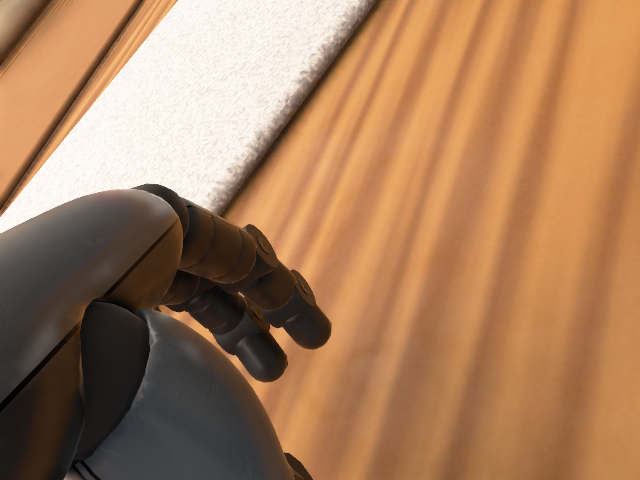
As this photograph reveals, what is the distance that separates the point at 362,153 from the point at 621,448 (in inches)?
8.11

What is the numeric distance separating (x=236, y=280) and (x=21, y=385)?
4.12 inches

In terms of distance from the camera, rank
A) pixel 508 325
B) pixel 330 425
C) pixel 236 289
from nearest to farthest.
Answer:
pixel 236 289 → pixel 508 325 → pixel 330 425

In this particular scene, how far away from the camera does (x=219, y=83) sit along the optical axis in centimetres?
44.9

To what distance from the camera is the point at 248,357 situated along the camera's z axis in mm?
197

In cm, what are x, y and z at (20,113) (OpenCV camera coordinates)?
(-44.5, -18.8, 80.1)

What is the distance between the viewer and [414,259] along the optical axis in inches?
10.27

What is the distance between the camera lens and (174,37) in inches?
22.65

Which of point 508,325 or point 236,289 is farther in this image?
point 508,325

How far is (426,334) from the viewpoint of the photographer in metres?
0.235

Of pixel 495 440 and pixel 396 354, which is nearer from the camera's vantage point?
pixel 495 440

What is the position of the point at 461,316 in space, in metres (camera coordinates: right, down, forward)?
(0.061, 0.033, 0.230)

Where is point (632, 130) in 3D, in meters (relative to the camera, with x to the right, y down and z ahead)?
(0.135, -0.047, 0.232)

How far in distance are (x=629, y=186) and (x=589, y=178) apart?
0.016 m

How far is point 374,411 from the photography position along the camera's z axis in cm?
23.0

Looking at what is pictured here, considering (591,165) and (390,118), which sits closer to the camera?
(591,165)

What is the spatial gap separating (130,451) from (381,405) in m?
0.164

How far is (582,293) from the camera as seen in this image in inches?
8.14

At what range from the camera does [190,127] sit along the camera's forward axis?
1.430 feet

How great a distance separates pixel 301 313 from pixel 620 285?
11.9cm

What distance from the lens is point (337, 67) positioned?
394mm

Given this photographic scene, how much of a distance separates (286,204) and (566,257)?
175 millimetres

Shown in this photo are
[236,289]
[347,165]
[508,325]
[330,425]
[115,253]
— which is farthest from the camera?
[347,165]
